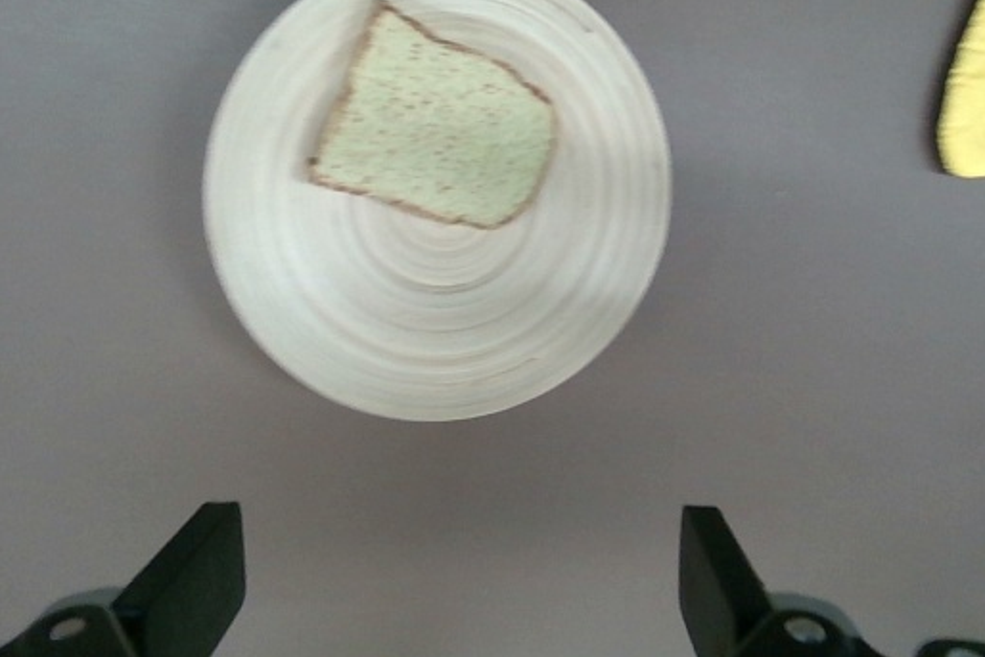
Which side of the fingers is the bread at [435, 121] on, and how far over? Use a full sentence.
Laterally, the bread at [435, 121] lies away from the gripper tips by 36 mm left.
If the hand keeps moving straight where it points, how far until the fingertips are level with the plate at [443, 318]? Use a full sentence.
The plate at [443, 318] lies ahead of the gripper tips, along the gripper axis, by 357 mm.
Right or left: which way to slide the gripper toward the plate at [443, 318]? Use a full sentence.
With respect to the fingers, the plate at [443, 318] is located on the left.
